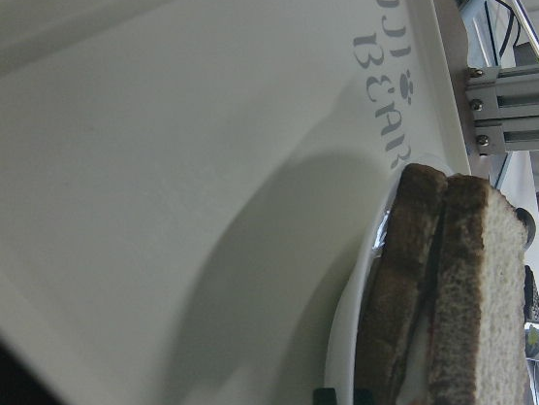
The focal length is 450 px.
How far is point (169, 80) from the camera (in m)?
0.132
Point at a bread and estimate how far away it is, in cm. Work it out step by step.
Location: (399, 285)
Edges: (374, 278), (423, 292)
Size in the image = √((423 − 374)² + (292 − 278)²) = 51 px
True size ≈ 1.8 cm
Depth = focal length × true size ÷ size in the image = 450 × 1.8 ÷ 51 = 15.9 cm
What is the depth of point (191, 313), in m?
0.136
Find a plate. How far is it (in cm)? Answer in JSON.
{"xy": [343, 333], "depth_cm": 15.9}
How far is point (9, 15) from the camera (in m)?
0.093
